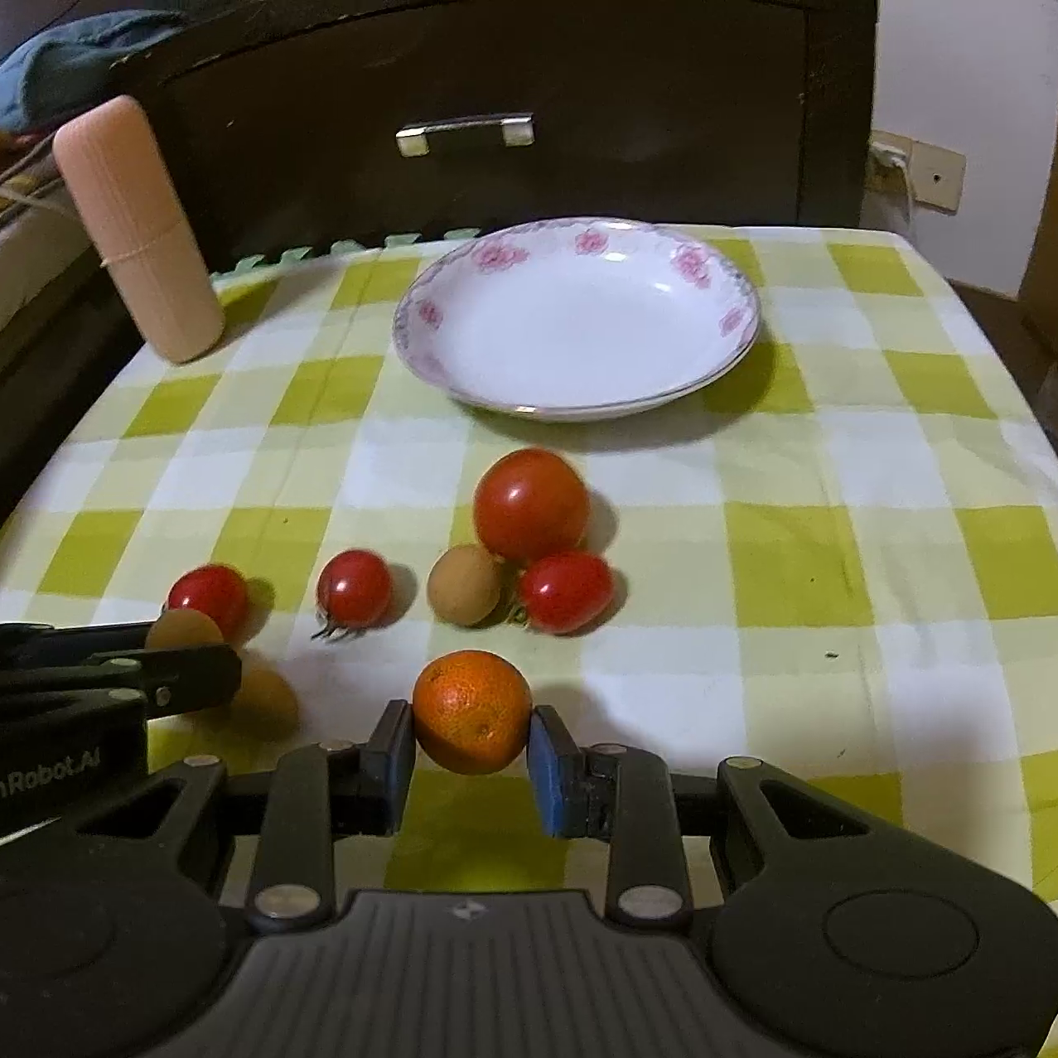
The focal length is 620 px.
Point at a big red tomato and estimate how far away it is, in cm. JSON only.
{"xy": [533, 506], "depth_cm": 21.5}
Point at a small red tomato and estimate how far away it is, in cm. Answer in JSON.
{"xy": [566, 592], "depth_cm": 20.8}
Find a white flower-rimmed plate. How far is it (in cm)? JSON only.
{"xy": [570, 319], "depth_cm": 31.5}
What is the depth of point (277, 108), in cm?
34.2
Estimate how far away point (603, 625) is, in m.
0.221
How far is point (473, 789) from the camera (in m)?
0.194
